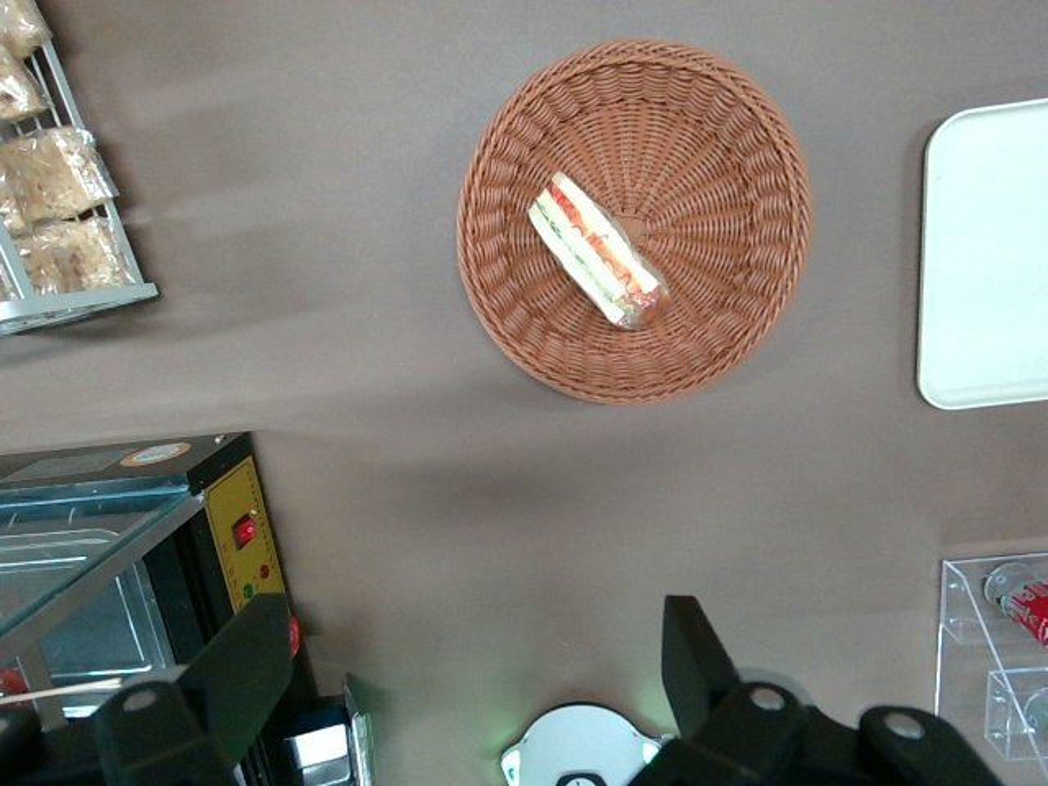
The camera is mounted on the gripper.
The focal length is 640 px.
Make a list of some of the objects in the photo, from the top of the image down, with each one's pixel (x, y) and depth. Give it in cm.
packaged bread: [58, 172]; 54.8 cm
brown wicker basket: [704, 174]; 55.0 cm
packaged bread: [580, 234]; 50.8 cm
packaged bread: [84, 254]; 56.4 cm
gray wire rack: [28, 310]; 44.1 cm
white tray: [983, 333]; 58.7 cm
clear plastic tray: [989, 668]; 68.1 cm

